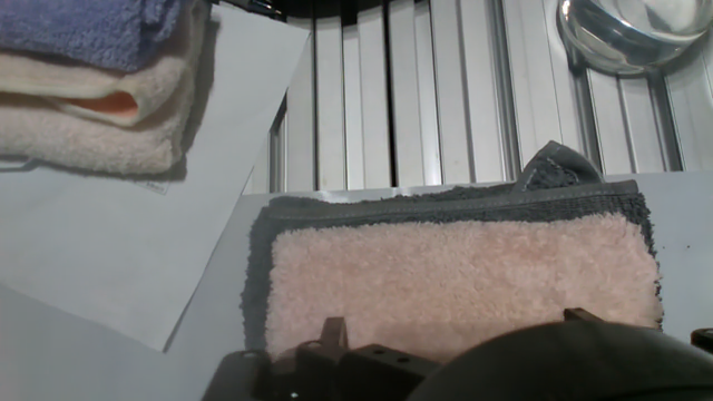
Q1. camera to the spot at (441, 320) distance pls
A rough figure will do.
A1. 20 cm

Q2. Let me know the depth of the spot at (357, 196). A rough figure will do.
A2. 29 cm

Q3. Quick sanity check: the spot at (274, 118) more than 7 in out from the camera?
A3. yes

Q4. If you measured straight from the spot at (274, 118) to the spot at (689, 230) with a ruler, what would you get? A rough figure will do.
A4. 24 cm

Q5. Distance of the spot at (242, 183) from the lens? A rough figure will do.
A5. 30 cm

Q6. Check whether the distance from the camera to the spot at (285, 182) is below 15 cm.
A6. no

